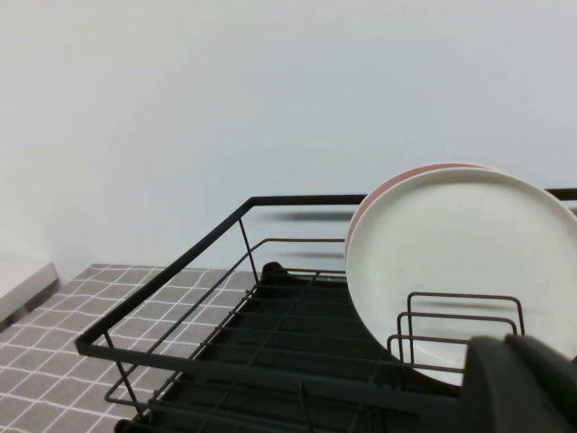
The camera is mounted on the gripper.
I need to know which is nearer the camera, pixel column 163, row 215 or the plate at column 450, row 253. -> the plate at column 450, row 253
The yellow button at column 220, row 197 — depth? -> I can't tell, because I don't see any yellow button.
